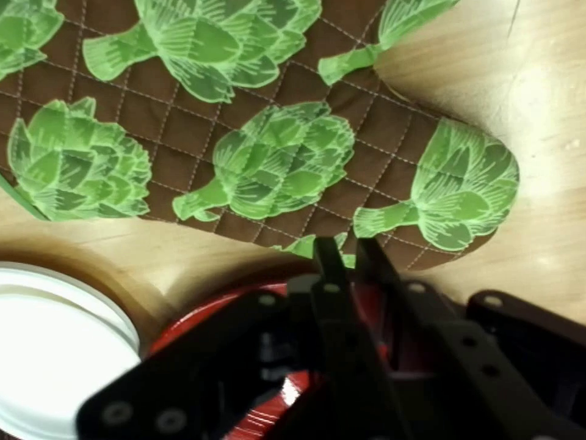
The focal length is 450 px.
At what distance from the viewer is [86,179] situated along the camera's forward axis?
0.22m

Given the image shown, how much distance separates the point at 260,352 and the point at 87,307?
22.7 cm

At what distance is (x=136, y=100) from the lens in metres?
0.19

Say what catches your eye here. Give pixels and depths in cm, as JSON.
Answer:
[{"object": "white plates", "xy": [42, 366], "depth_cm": 34.5}, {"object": "oven mitt", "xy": [181, 137], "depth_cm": 20.7}]

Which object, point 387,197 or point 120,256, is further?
point 120,256

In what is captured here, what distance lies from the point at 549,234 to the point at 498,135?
0.280 ft

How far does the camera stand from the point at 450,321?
10.8 cm

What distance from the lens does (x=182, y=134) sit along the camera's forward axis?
20.6 centimetres

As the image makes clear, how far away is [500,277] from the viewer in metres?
0.31

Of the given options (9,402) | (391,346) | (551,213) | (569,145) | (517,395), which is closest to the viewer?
(517,395)

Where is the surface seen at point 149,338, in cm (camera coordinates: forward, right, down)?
(34.5, -11.2, 9.3)

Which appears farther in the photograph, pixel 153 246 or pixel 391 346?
pixel 153 246

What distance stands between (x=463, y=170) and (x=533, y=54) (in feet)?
0.21

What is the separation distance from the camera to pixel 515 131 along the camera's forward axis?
24.4cm

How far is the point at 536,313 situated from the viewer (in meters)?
0.12

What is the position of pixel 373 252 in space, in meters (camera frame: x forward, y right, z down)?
(0.157, 0.028, 0.011)

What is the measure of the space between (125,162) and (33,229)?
0.355ft

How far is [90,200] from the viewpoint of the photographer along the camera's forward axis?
0.757 feet
